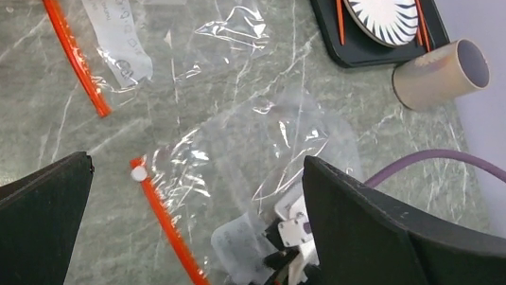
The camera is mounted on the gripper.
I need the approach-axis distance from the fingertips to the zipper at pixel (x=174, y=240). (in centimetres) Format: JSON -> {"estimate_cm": 7.2}
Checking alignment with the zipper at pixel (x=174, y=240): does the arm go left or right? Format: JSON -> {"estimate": "left"}
